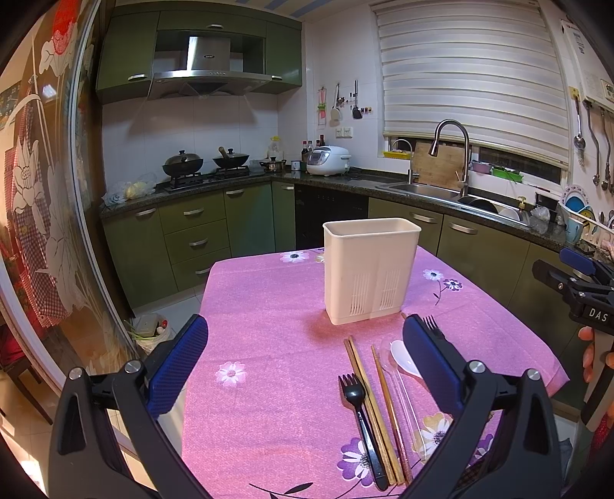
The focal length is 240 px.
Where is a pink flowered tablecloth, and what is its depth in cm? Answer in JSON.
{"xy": [269, 326], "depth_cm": 37.5}
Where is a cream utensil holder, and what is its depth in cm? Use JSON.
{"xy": [371, 269], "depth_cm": 33.5}
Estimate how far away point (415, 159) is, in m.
1.38
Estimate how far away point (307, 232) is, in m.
1.62
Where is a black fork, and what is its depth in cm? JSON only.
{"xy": [361, 418], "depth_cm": 21.7}
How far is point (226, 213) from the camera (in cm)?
161.0
